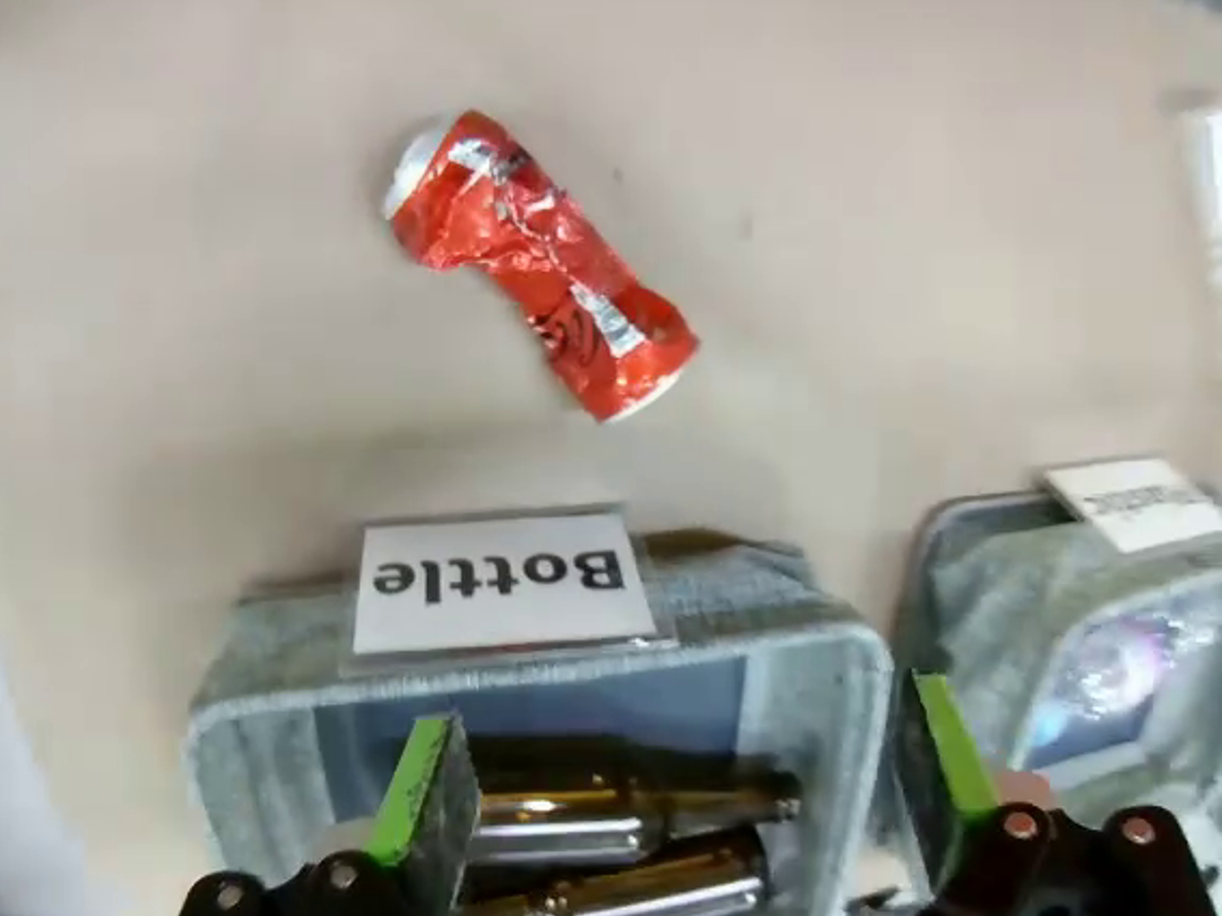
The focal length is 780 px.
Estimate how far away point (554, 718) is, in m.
0.37
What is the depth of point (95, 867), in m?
0.37
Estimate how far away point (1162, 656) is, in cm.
42.1
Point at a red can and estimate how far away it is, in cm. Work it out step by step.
Location: (473, 203)
Edges: (412, 143), (654, 398)
Span in the image = sqrt((654 - 412)^2 + (398 - 143)^2) = 352 px
Actual span ≈ 12.9 cm
Depth = focal length * actual span / span in the image = 780 * 12.9 / 352 = 28.6 cm
